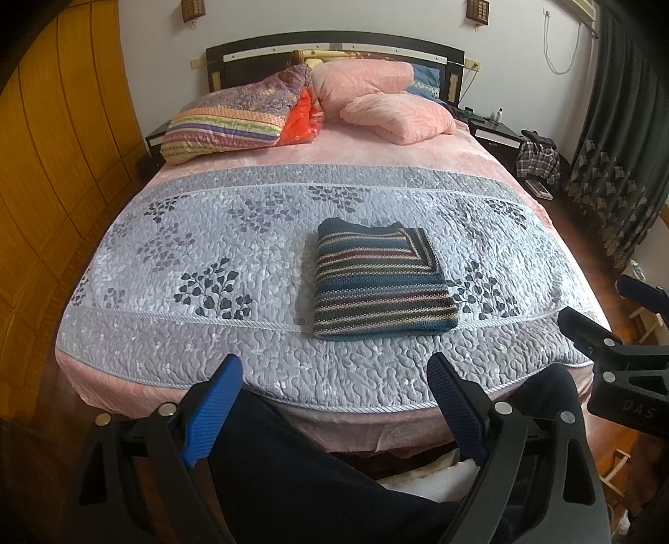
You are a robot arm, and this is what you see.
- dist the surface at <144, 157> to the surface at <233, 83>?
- Roughly 113.0cm
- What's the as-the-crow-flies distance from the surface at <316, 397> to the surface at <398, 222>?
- Roughly 44.8cm
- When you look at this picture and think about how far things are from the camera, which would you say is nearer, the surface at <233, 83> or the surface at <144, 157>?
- The surface at <233, 83>
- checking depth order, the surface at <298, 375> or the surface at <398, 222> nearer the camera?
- The surface at <298, 375>
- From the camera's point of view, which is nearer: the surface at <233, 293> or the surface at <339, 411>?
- The surface at <339, 411>
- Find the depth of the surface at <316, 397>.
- Roughly 37.3cm
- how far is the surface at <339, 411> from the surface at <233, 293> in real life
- Roughly 31.3cm
